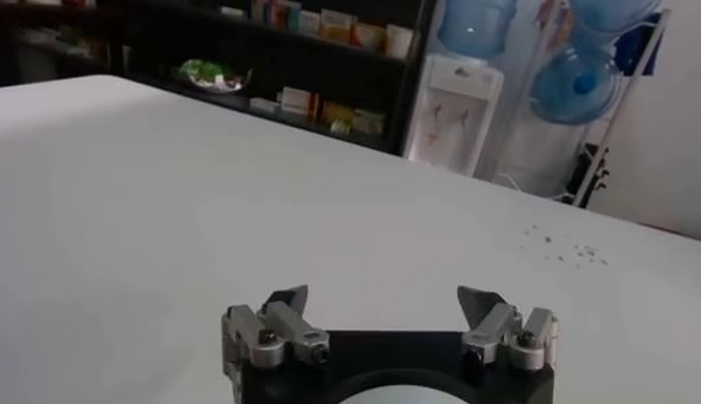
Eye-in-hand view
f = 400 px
<question>Is distance camera to the spot at (518, 111) smaller than 2700 millimetres? Answer yes or no.</question>
<answer>yes</answer>
<question>camera to the spot at (665, 212) distance pls</question>
<answer>about 1755 millimetres</answer>
<question>Which one is closer to the lens, the spot at (595, 312) or the spot at (63, 103), in this image?</question>
<answer>the spot at (595, 312)</answer>
<question>Which has the larger distance to the camera, the spot at (233, 123) or the spot at (639, 310)?</question>
<answer>the spot at (233, 123)</answer>
<question>Camera-to-spot at (157, 402) range?</question>
<answer>about 248 millimetres</answer>
<question>Give the 3D distance separating the spot at (233, 123) and the spot at (157, 402).</question>
<answer>about 527 millimetres</answer>
